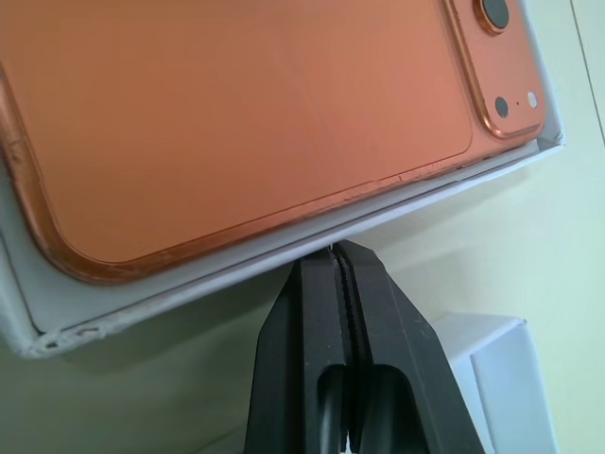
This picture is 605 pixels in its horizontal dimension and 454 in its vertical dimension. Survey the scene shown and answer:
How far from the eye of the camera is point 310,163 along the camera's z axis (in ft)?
0.26

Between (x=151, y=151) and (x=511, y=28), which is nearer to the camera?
(x=151, y=151)

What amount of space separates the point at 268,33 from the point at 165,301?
0.194ft

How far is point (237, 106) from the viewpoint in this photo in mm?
75

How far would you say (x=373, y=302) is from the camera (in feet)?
0.22

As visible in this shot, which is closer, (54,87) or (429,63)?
(54,87)

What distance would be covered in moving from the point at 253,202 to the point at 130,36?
0.04m

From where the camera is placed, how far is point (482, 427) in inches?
5.22

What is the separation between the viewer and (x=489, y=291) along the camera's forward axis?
14.0 centimetres

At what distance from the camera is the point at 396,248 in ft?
0.40

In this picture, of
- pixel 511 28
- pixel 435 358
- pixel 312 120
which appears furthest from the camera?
pixel 511 28

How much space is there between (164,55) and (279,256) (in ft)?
0.15

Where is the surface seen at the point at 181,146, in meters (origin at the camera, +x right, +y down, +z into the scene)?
(-0.022, -0.015, 0.070)

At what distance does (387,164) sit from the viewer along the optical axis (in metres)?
0.09

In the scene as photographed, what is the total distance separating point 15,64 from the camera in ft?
0.21

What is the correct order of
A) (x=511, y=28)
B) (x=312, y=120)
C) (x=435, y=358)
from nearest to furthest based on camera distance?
(x=435, y=358) → (x=312, y=120) → (x=511, y=28)

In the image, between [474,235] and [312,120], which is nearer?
[312,120]

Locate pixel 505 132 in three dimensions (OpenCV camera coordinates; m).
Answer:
(0.063, -0.029, 0.113)

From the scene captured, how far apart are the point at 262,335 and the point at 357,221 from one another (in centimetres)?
3.4

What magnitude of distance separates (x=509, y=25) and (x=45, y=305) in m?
0.15

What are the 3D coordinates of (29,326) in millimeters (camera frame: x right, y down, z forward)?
(-44, 17, 61)

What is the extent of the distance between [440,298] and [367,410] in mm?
77

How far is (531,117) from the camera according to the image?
0.12 metres
